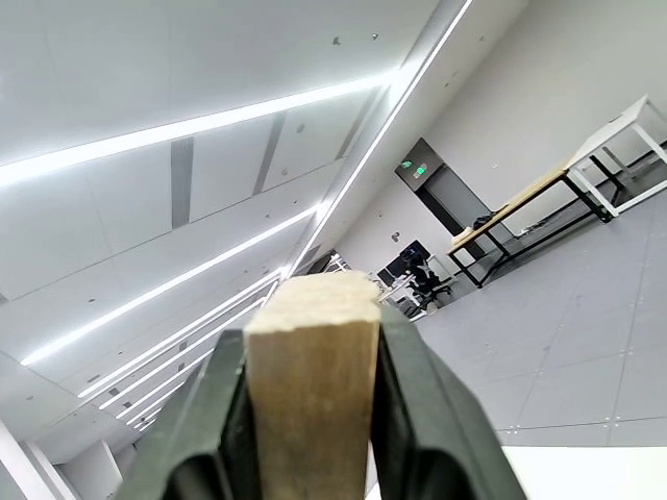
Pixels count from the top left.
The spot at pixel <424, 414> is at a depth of 5.5cm.
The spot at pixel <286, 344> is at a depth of 6.3cm.
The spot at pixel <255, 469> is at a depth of 6.7cm.
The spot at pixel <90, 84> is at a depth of 150.7cm.
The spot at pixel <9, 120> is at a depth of 138.0cm.
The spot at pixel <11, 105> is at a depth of 134.5cm.
